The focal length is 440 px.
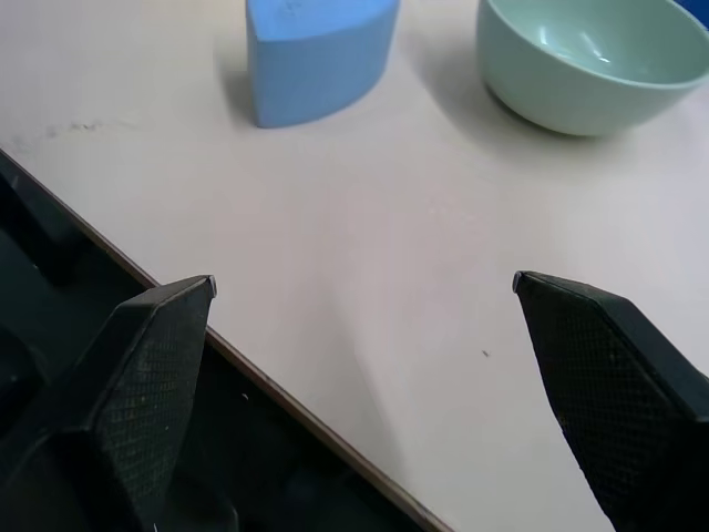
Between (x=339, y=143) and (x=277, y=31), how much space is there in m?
0.062

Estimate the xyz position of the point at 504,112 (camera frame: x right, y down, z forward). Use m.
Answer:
(0.098, -0.096, 0.273)

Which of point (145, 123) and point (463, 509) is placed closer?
point (463, 509)

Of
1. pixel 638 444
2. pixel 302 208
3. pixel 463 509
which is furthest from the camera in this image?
pixel 302 208

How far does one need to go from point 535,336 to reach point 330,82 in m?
0.186

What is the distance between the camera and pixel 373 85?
10.57 inches

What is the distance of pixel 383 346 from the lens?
177 millimetres

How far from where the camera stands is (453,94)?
0.904 feet

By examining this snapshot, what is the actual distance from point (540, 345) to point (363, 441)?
8.7 cm

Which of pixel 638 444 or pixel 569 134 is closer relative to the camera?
pixel 638 444

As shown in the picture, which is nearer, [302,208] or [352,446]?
[352,446]

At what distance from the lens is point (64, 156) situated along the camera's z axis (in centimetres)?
20.6

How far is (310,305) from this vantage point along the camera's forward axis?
183 mm

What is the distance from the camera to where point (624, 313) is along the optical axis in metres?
0.071

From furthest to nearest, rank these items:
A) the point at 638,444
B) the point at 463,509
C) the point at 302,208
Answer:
the point at 302,208 > the point at 463,509 > the point at 638,444

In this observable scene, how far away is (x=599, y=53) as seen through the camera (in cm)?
28.3

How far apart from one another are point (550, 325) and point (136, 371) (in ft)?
0.247

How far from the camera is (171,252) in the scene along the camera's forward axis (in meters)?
0.187

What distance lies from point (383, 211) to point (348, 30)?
90 millimetres

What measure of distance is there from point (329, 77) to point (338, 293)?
0.119 metres

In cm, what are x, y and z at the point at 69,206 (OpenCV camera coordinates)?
(-12.4, -2.6, 19.2)

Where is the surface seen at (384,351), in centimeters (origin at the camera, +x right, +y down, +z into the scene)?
(1.4, 3.5, 17.5)

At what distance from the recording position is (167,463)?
0.239ft
